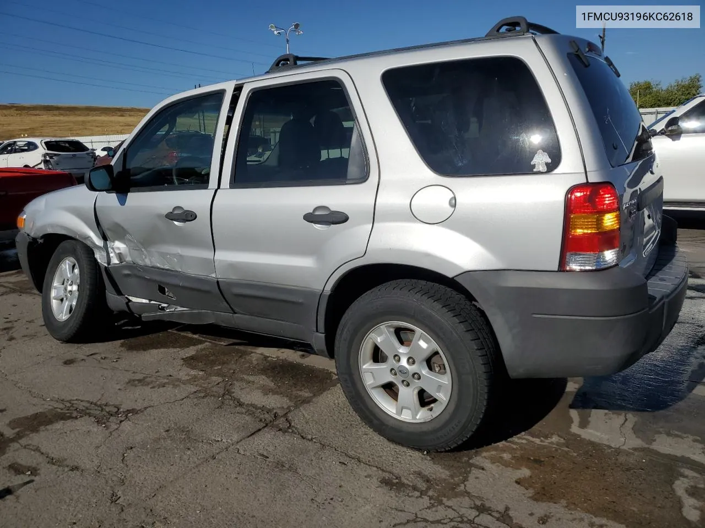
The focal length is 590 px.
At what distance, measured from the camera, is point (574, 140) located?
8.04ft

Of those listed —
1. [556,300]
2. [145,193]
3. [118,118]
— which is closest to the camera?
[556,300]

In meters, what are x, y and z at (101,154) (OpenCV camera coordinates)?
(-9.10, -3.98, 21.53)

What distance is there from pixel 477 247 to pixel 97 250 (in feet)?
9.89

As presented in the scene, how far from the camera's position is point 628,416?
3.22 m

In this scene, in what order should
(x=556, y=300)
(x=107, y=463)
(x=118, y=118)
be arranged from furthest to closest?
(x=118, y=118) → (x=107, y=463) → (x=556, y=300)

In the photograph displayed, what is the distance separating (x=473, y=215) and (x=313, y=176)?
39.7 inches

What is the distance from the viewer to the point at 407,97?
2918 mm

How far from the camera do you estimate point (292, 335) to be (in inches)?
134

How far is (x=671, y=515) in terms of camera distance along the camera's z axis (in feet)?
7.77

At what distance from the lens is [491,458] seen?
286 centimetres

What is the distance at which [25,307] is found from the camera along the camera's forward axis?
5.97 m

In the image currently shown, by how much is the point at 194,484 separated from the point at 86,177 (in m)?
2.45

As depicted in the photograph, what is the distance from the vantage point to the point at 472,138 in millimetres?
2703

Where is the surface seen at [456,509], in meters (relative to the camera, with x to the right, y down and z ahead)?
(0.43, 1.03, 2.48)

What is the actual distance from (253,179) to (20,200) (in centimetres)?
589

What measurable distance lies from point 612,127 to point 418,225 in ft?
3.27

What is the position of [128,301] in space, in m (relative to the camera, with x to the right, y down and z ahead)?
(-1.62, 0.27, 4.29)

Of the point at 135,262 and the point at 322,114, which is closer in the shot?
the point at 322,114

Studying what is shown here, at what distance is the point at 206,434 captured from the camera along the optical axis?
320 centimetres

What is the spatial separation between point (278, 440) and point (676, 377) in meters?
2.49

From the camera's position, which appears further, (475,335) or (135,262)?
(135,262)
